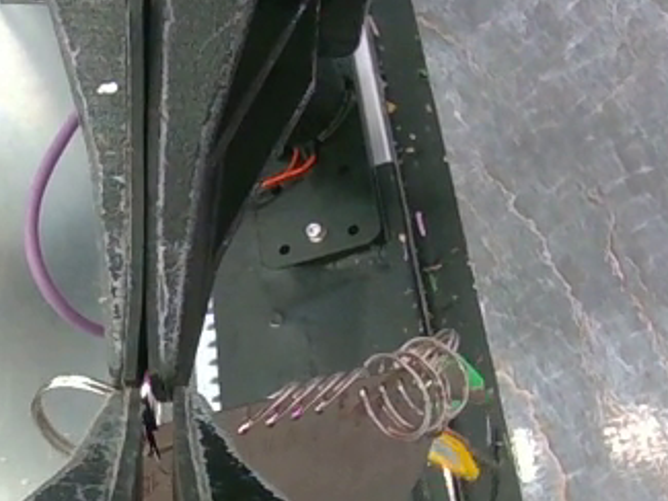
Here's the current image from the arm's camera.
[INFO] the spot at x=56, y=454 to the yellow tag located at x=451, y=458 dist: 228 mm
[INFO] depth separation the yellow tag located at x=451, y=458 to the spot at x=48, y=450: 68 mm
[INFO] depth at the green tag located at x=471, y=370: 453 mm
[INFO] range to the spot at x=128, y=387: 140 mm
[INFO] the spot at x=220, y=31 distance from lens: 131 mm
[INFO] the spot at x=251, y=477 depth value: 102 mm
